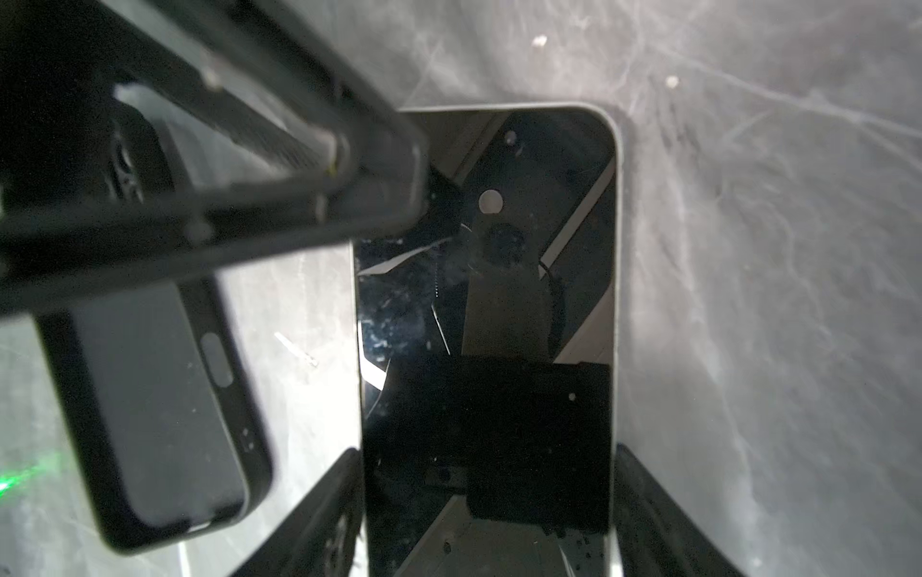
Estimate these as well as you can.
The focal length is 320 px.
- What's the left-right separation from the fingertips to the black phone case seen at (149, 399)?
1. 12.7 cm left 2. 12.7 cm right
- 1. 12.7 cm left
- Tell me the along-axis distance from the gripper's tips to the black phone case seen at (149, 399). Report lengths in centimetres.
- 3.2 cm.
